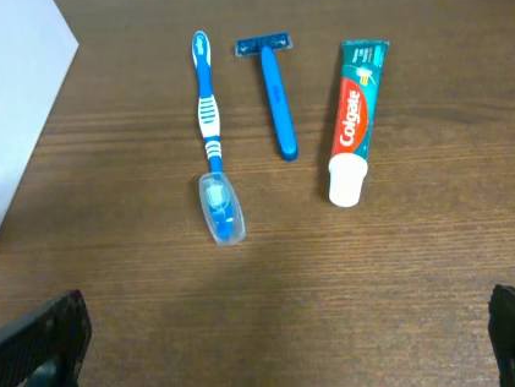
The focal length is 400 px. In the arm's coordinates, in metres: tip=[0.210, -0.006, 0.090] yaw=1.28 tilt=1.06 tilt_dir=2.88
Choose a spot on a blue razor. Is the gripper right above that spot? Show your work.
Blue razor: pixel (261, 45)
Going straight down, the gripper lands at: (292, 378)
Error right in the image ≈ -0.019 m
Error up in the image ≈ 0.224 m
Image right, in the arm's axes = (cos(yaw), sin(yaw)) = (cos(1.28), sin(1.28)) = (0.287, 0.958)
Image up, in the arm's axes = (-sin(yaw), cos(yaw)) = (-0.958, 0.287)
Move = error right * image right + error up * image up = -0.019 * (0.287, 0.958) + 0.224 * (-0.958, 0.287) = (-0.220, 0.046) m
New position = tip + move = (0.210, -0.006) + (-0.220, 0.046) = (-0.010, 0.040) m
Distance to move = sqrt((-0.220)^2 + 0.046^2) = 0.225 m
Lined up (within 0.02 m)? 0.225 >= 0.02, so no
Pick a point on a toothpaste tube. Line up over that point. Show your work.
Toothpaste tube: pixel (363, 50)
Going straight down, the gripper lands at: (292, 378)
Error right in the image ≈ 0.056 m
Error up in the image ≈ 0.207 m
Image right, in the arm's axes = (cos(yaw), sin(yaw)) = (cos(1.28), sin(1.28)) = (0.287, 0.958)
Image up, in the arm's axes = (-sin(yaw), cos(yaw)) = (-0.958, 0.287)
Move = error right * image right + error up * image up = 0.056 * (0.287, 0.958) + 0.207 * (-0.958, 0.287) = (-0.182, 0.113) m
New position = tip + move = (0.210, -0.006) + (-0.182, 0.113) = (0.028, 0.107) m
Distance to move = sqrt((-0.182)^2 + 0.113^2) = 0.214 m
Already lined up (within 0.02 m)? 0.214 >= 0.02, so no
